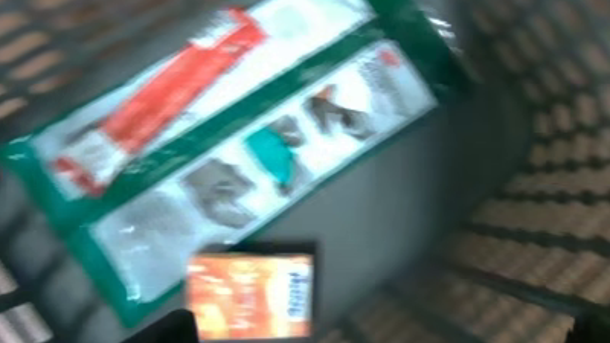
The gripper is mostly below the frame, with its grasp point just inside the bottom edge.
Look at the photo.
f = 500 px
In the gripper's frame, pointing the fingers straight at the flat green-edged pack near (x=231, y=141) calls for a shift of 101 mm to the left and 62 mm down.
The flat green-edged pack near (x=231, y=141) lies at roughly 337 mm from the camera.
